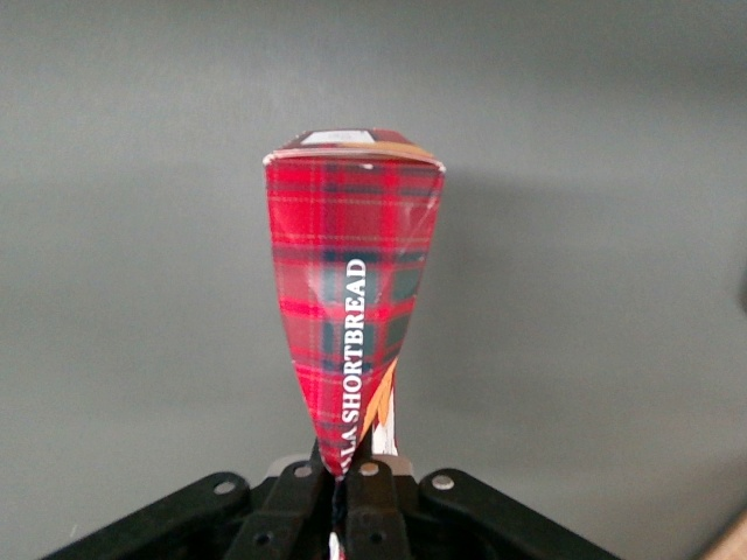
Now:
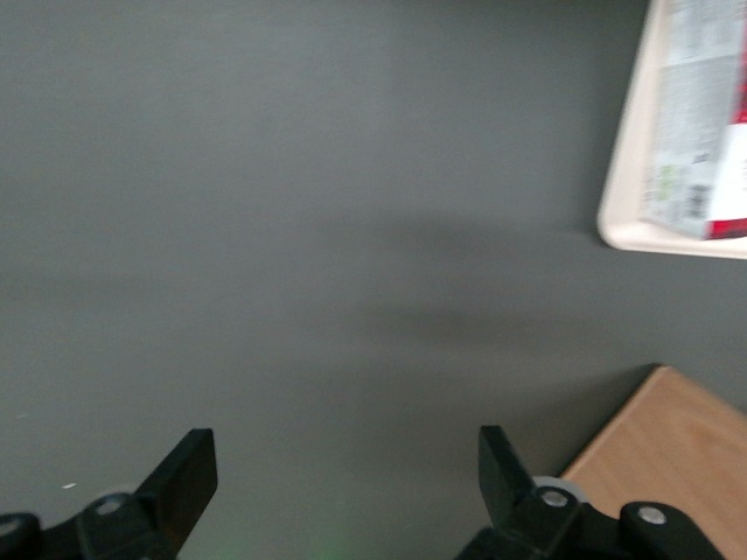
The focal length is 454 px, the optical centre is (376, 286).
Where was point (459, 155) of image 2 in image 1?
[603, 241]
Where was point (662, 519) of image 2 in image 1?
on the gripper
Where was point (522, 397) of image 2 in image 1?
[663, 476]
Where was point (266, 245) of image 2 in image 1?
hidden
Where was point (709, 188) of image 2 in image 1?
out of view
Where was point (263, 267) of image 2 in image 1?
hidden
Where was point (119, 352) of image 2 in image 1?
[241, 457]
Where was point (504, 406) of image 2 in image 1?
[643, 487]
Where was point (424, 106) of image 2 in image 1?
[567, 195]
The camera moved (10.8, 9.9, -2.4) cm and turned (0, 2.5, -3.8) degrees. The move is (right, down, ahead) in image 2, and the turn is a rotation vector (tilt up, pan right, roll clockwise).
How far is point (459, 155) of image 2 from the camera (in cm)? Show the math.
Same point in image 1: (603, 241)
Lens distortion: small
Without the rotation = (603, 241) rotated by (0, -2.5, 3.8) degrees = (581, 256)
Shift in x = 581 - 459 = 122 px
Pixels from centre = 581 - 376 = 205 px
Depth = (focal length * move right - pixels from centre * move ahead) / shift = (454 * 10.8 - 205 * (-2.4)) / 122 = (4903.2 - (-492)) / 122 = 5395.2 / 122 = 44.2 cm
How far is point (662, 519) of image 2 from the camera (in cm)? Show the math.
Same point in image 1: it moves with the camera, so can't triangulate
Depth ≈ 9.2 cm
